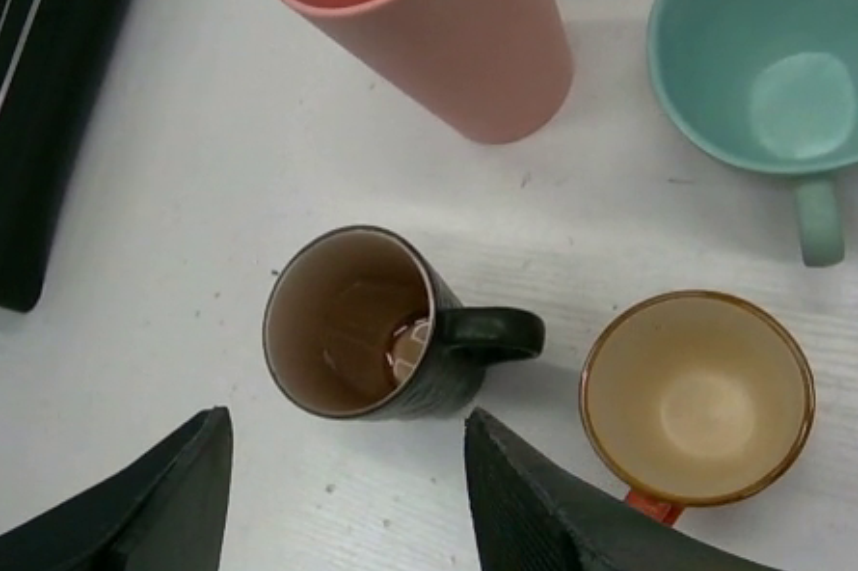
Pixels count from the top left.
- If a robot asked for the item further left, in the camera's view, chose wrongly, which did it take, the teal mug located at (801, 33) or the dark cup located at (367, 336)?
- The teal mug.
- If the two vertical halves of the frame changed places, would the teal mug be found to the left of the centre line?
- Yes.
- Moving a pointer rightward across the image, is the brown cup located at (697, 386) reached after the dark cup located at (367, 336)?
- Yes.
